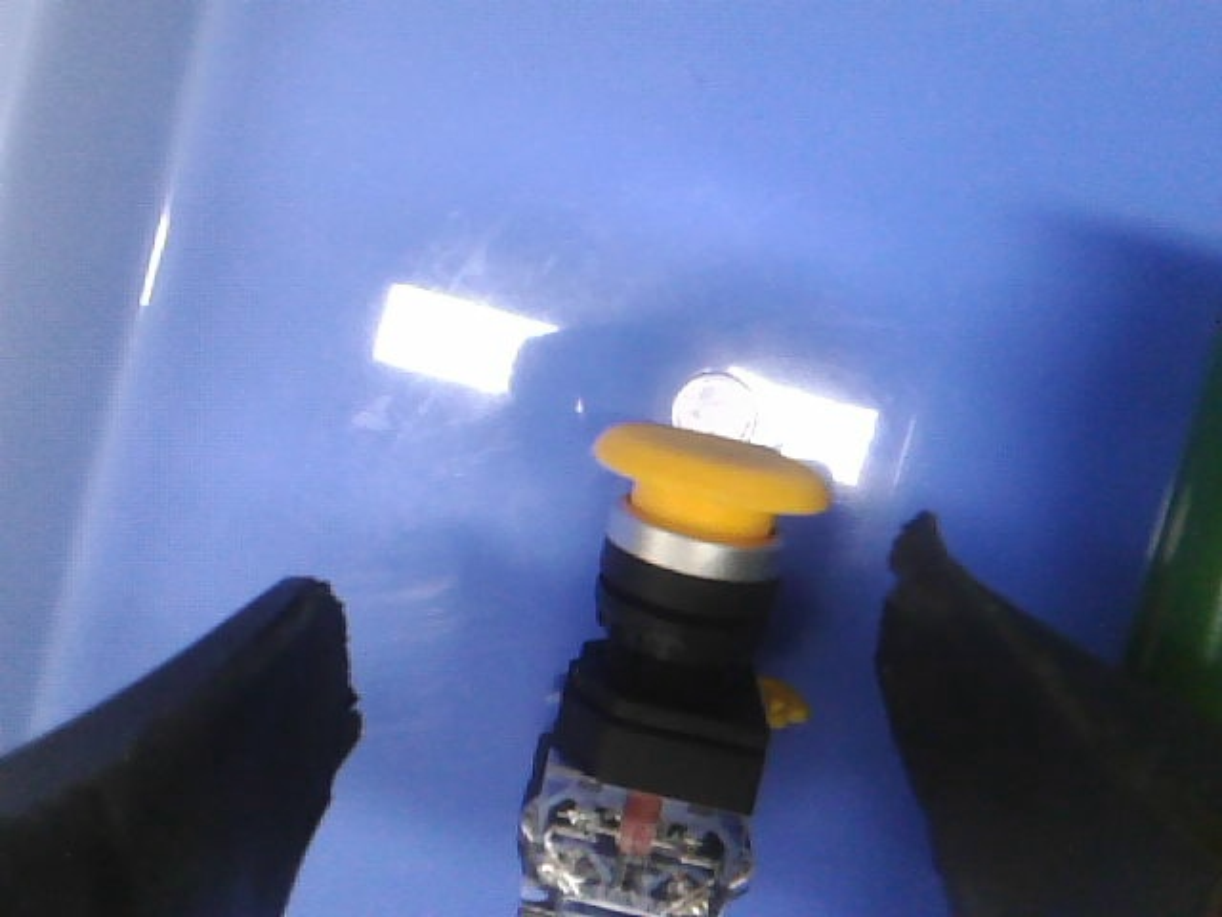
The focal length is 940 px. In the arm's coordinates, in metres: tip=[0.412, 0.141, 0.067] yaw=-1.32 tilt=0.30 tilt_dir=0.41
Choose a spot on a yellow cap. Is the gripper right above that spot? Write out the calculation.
Yellow cap: pixel (711, 488)
Going straight down, the gripper lands at: (613, 629)
Gap right in the image ≈ 0.014 m
Gap up in the image ≈ 0.022 m
Image right, in the arm's axes = (cos(yaw), sin(yaw)) = (cos(-1.32), sin(-1.32)) = (0.248, -0.969)
Image up, in the arm's axes = (-sin(yaw), cos(yaw)) = (0.969, 0.248)
Move = gap right · image right + gap up · image up = 0.014 · (0.248, -0.969) + 0.022 · (0.969, 0.248) = (0.025, -0.008) m
Goal = tip + move = (0.412, 0.141) + (0.025, -0.008) = (0.437, 0.133) m
Length of the move = √(0.025² + (-0.008)²) = 0.026 m
Lined up (within 0.02 m)? 0.026 ≥ 0.02, so no
